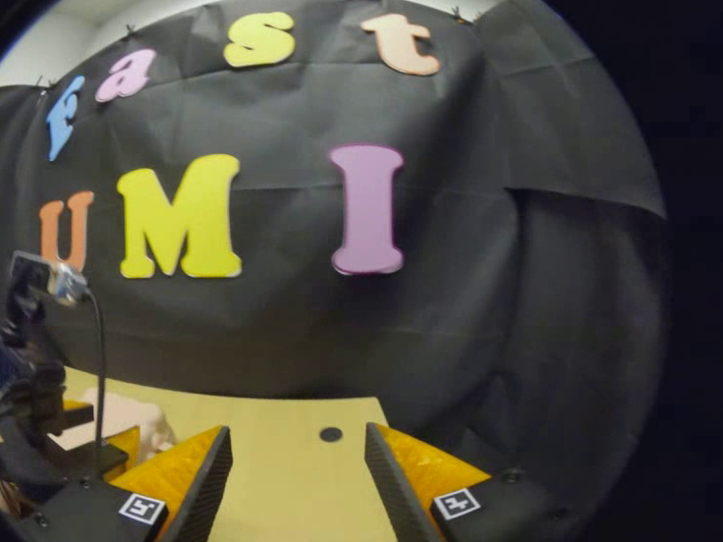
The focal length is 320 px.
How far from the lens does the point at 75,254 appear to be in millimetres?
592

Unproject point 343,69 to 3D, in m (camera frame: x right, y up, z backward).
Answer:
(-0.012, 0.593, -0.633)

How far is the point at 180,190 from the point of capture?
62.2 centimetres

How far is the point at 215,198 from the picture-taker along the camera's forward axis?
63.2cm

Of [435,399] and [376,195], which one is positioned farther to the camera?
[435,399]

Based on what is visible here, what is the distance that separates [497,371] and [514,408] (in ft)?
0.49

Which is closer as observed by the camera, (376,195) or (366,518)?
(366,518)

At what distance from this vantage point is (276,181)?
63.7 centimetres

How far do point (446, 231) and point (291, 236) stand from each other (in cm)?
37.2

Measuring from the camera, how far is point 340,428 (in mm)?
618

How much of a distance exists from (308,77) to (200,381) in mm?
954

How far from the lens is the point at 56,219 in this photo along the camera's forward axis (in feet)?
1.84

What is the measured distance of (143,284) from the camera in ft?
2.10

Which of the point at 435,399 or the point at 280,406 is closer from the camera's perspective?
the point at 280,406

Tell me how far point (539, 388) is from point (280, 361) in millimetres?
731

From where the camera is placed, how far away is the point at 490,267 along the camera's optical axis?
77.8 cm

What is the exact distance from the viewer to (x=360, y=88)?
64.5 centimetres

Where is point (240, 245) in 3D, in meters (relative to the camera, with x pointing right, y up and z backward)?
(-0.270, 0.067, -0.653)

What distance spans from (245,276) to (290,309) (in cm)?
13.5

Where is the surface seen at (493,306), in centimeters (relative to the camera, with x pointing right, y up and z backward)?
(37.5, -10.5, -80.3)

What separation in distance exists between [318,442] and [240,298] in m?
0.41
